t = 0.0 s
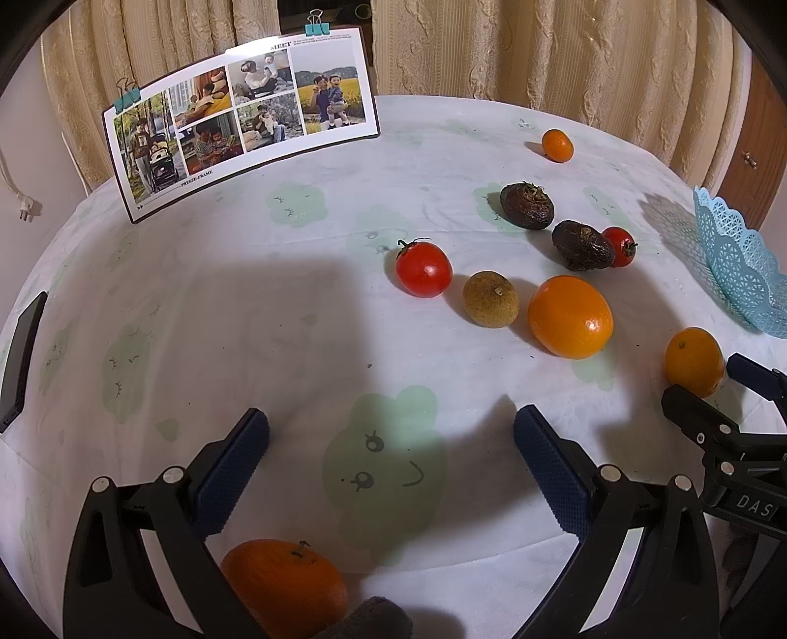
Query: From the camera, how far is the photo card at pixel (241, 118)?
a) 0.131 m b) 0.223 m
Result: b
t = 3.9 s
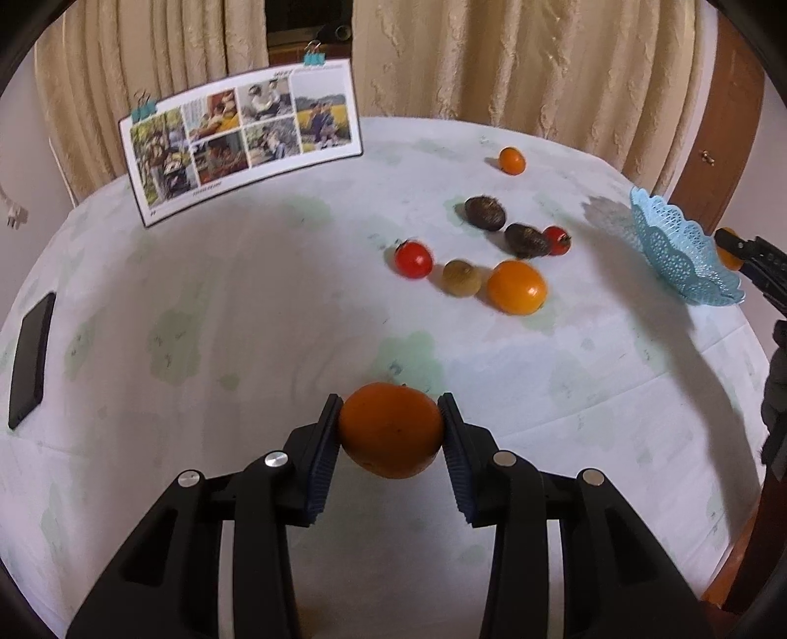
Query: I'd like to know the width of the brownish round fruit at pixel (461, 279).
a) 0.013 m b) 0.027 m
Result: b
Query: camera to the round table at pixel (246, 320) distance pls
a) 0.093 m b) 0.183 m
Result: b
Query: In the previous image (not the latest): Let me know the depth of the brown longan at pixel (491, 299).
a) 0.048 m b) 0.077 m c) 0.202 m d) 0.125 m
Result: d
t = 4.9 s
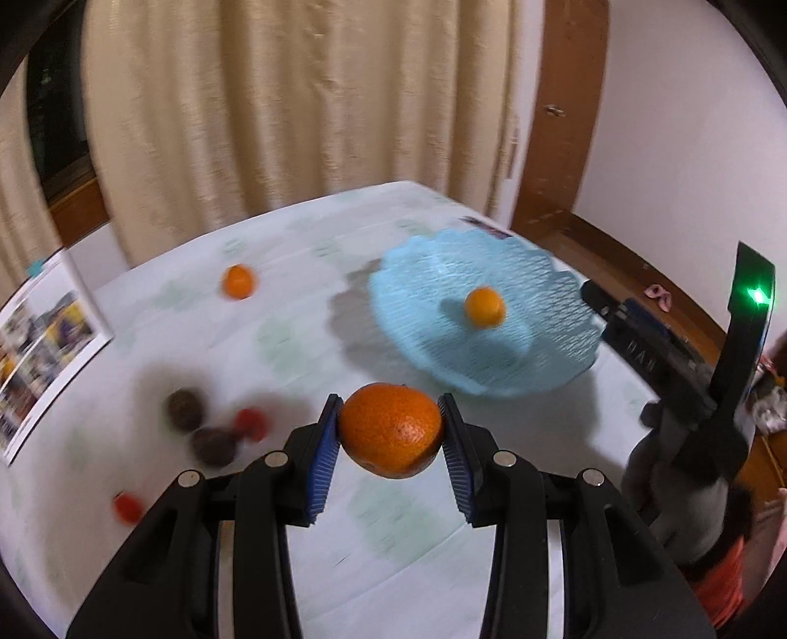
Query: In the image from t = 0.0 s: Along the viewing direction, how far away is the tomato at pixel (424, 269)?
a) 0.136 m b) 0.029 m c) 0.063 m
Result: a
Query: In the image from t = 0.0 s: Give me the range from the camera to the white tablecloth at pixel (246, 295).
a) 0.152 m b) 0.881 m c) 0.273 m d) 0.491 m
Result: a
